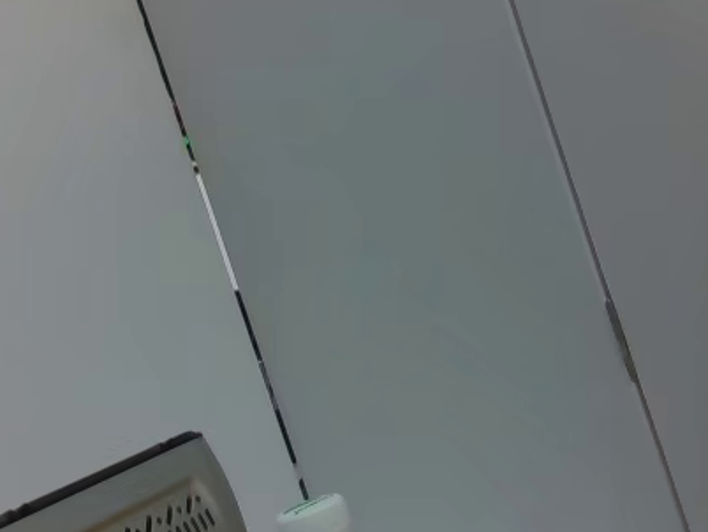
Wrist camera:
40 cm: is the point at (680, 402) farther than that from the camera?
Yes.
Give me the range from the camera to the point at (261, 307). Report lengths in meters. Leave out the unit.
0.898
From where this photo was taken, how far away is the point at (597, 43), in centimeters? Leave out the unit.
54.7
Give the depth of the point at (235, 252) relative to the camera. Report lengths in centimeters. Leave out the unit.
90.8
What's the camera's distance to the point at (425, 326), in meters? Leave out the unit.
0.725
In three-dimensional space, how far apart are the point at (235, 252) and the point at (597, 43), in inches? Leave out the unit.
17.2
